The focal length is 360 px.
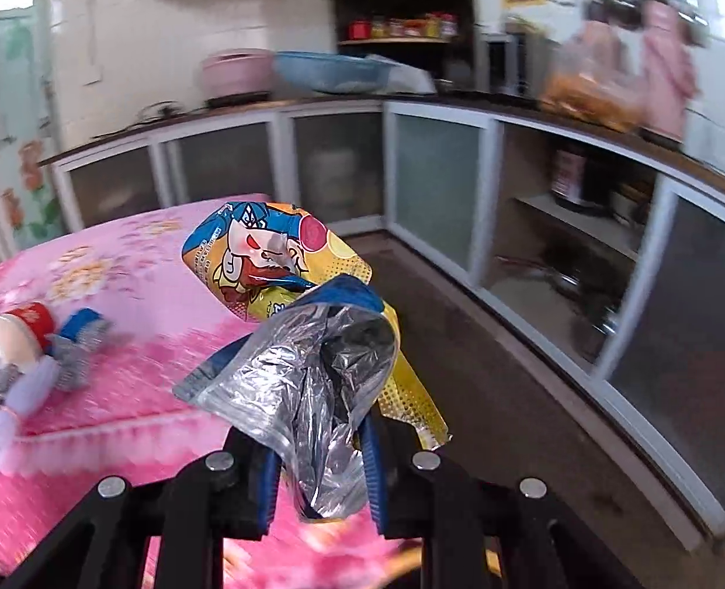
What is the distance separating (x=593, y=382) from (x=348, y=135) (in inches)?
50.80

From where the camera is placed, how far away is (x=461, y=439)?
863mm

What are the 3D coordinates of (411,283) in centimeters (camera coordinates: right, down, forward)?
(20.6, -4.8, 150.1)

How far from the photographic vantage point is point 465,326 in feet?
4.132

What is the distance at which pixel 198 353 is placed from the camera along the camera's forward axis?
0.345 metres

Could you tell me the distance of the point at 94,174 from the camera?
102.3 cm

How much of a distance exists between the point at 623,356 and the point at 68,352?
3.435 ft

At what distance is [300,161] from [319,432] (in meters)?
1.449

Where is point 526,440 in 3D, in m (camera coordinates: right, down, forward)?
(0.452, 0.387, 0.844)

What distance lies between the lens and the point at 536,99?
3.182ft

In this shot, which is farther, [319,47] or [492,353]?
[319,47]

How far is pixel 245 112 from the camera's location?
1173 mm

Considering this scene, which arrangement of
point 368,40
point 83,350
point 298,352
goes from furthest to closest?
point 368,40 > point 83,350 > point 298,352

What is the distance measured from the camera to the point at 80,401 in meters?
0.269

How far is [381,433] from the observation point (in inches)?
3.71

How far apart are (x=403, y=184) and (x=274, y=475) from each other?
1477mm

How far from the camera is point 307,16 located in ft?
4.958

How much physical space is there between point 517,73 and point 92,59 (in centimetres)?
191.3

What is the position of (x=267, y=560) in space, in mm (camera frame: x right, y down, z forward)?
(-67, 205, 215)

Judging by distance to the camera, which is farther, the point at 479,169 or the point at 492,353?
the point at 492,353

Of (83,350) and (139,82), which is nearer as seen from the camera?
(83,350)

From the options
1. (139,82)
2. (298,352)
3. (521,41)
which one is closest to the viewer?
(298,352)

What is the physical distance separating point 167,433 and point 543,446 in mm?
916
